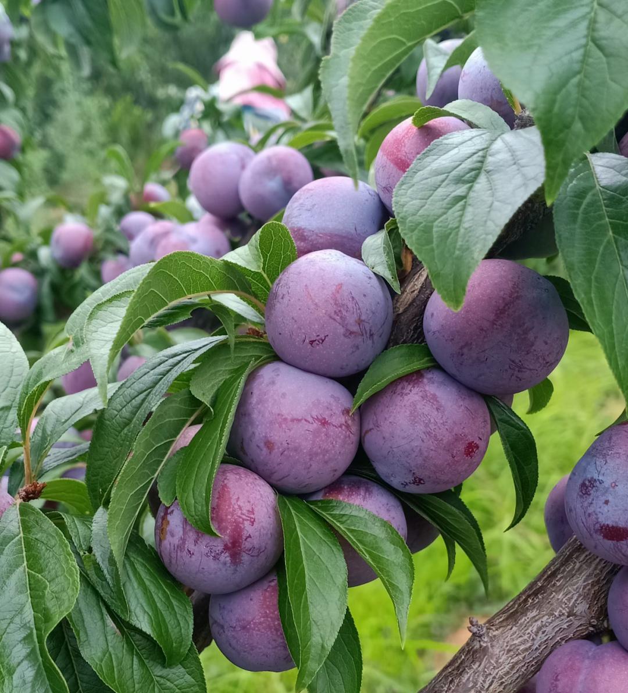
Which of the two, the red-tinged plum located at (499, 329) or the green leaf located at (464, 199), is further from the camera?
It would be the red-tinged plum.

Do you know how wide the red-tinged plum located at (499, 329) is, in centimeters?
My estimate is 5.2 centimeters.

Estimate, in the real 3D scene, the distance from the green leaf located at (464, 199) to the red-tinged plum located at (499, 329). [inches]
Roughly 2.9 inches in a straight line.

